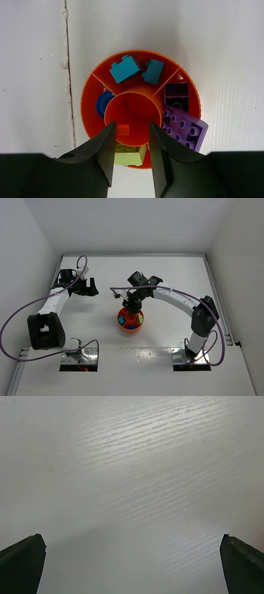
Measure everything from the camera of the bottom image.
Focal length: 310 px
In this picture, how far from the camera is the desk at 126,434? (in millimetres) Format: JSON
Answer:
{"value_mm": 264}
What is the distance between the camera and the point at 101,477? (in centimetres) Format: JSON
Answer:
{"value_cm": 26.1}
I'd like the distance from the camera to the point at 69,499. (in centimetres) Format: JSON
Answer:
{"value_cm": 25.6}
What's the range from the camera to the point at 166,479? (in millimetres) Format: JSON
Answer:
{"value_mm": 277}
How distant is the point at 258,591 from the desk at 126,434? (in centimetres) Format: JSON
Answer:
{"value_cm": 19.1}
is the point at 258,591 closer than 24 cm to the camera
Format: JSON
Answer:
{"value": true}
